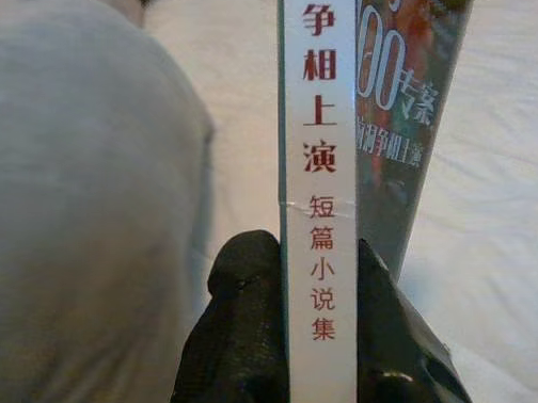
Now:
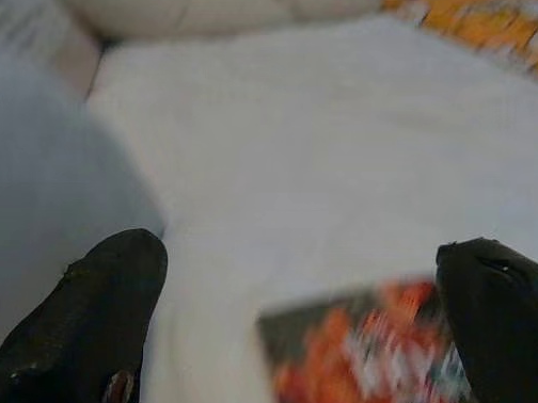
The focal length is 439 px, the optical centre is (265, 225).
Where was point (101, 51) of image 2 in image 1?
[142, 6]
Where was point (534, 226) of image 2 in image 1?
[508, 83]
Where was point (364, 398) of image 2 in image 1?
hidden
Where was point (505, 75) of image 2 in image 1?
out of view
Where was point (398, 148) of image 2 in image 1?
hidden
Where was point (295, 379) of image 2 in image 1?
hidden
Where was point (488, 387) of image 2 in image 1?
on the gripper
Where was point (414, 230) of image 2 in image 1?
hidden
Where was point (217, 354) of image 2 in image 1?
[250, 199]
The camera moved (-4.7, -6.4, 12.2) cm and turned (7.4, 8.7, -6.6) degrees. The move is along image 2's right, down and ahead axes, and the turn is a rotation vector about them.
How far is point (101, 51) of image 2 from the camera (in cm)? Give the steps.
Same point in image 1: (142, 6)
Lens distortion: small
Corrected for the turn = (142, 6) rotated by (-7.4, -8.7, 6.6) degrees = (99, 48)
Parallax in y = 48 − 51 = -3 px, too small to triangulate
Depth by eye ≈ 92.6 cm
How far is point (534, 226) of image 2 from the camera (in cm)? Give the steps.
Same point in image 1: (508, 83)
Lens distortion: small
Corrected for the turn = (508, 83) rotated by (-7.4, -8.7, 6.6) degrees = (432, 173)
Parallax in x = 432 − 534 = -102 px
Pixels from centre = 432 − 265 = 167 px
Depth = (focal length × move right − pixels from centre × move ahead) / parallax = (439 × (-4.7) − 167 × 12.2) / (-102) = (-2063.3 − 2037.4) / (-102) = -4100.7 / (-102) = 40.2 cm
